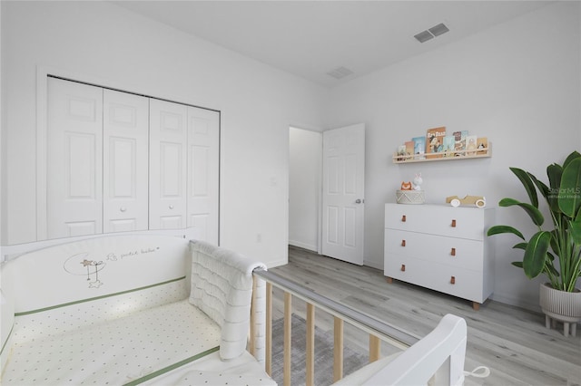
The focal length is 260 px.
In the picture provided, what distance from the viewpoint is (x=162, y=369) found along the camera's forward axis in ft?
3.19

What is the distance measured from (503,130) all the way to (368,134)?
1510 millimetres

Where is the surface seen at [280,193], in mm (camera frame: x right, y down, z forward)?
(-148, 6, 3648)

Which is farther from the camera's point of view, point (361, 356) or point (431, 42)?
point (431, 42)

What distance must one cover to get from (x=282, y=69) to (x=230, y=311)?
3363mm

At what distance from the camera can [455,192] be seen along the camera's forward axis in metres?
2.85

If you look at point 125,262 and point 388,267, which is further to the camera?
point 388,267

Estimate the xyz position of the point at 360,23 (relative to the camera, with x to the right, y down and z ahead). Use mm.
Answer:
(699, -1691, 2557)

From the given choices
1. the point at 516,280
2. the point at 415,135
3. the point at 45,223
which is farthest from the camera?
the point at 415,135

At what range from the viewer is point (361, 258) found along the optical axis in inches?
142

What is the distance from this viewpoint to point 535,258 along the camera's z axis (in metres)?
1.87

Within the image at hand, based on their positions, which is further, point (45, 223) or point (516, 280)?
point (516, 280)

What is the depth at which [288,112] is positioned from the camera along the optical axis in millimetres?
3705

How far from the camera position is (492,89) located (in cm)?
261

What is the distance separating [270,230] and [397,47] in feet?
8.97

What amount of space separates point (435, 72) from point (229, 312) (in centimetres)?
336

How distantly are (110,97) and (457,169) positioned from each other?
3.56m

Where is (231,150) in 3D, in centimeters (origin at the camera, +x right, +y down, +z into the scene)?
(-72, -51, 313)

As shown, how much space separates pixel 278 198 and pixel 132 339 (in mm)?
2603

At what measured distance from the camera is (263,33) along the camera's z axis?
9.11ft

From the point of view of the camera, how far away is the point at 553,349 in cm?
176

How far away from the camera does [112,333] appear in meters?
1.18

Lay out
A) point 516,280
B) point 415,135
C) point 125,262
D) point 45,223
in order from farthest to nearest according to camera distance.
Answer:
point 415,135, point 516,280, point 45,223, point 125,262
